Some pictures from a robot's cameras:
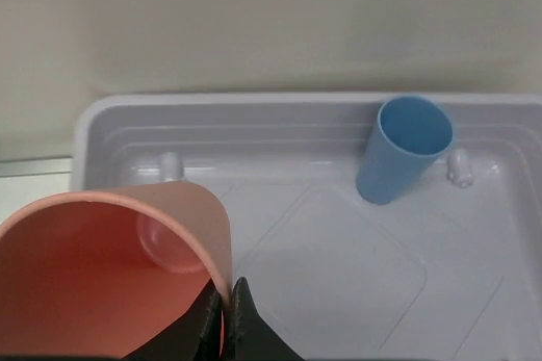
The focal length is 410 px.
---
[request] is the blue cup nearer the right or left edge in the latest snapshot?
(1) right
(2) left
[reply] (1)
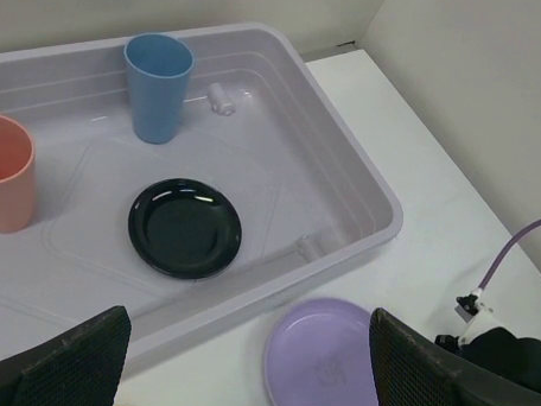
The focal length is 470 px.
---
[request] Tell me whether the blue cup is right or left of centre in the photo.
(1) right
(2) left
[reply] (2)
